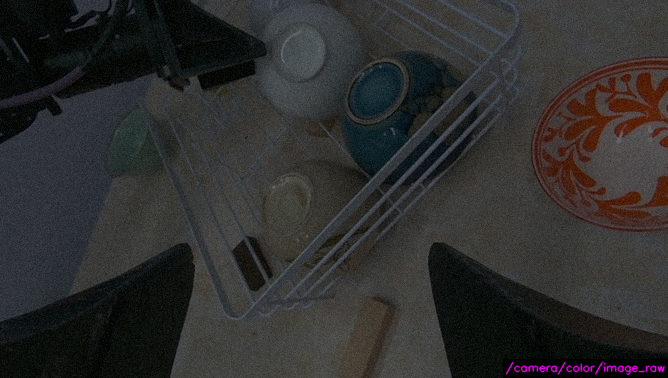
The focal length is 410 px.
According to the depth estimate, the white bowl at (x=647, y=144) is 11.4 in from the camera.
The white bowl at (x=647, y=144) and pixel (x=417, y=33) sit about 10.0 in from each other.
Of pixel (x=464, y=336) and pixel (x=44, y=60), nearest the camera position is pixel (x=464, y=336).
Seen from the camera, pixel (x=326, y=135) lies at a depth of 18.9 in.
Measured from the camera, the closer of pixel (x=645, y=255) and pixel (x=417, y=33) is pixel (x=645, y=255).
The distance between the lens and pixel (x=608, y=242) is 11.6 in.
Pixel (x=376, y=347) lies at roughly 14.0 in from the camera.
